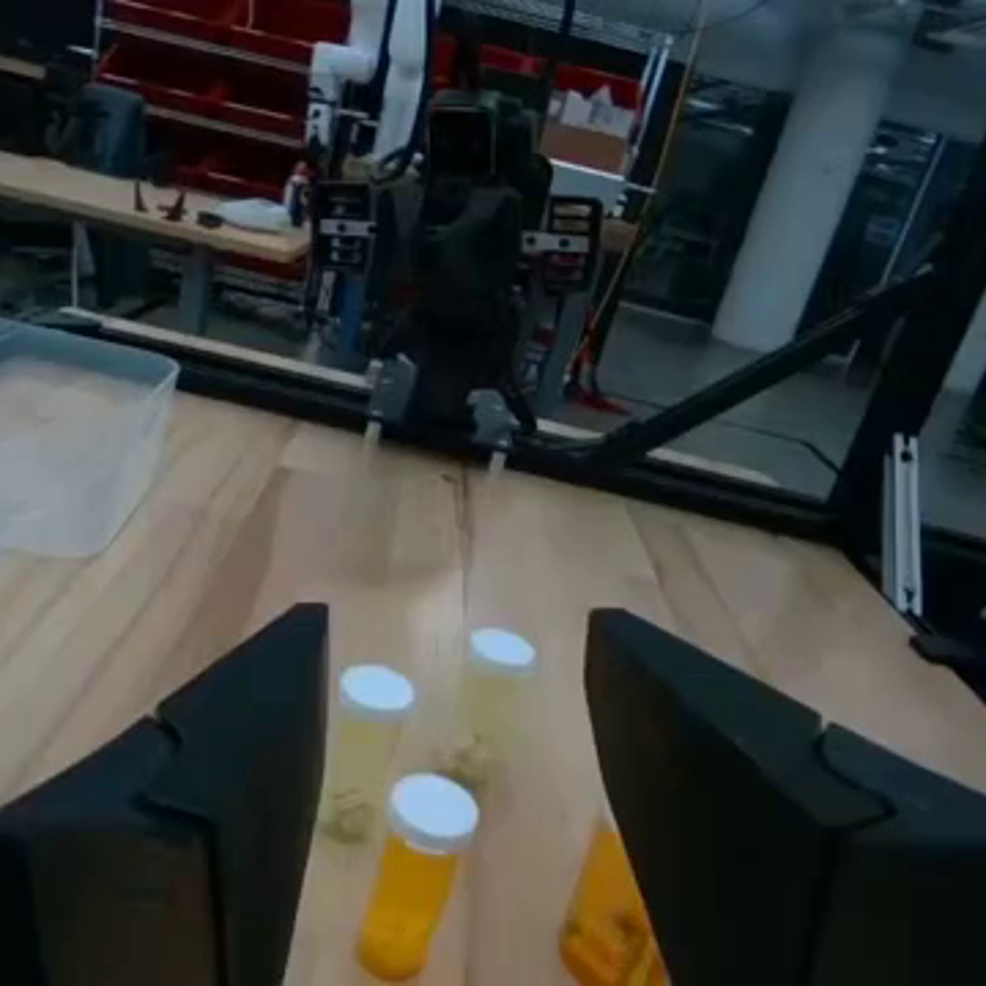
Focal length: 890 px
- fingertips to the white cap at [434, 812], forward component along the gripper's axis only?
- 12.0 cm
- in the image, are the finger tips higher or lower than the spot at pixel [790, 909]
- higher
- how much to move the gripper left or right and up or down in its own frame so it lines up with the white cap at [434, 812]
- right by 0.3 cm / down by 12.1 cm
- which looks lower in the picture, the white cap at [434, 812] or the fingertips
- the white cap at [434, 812]
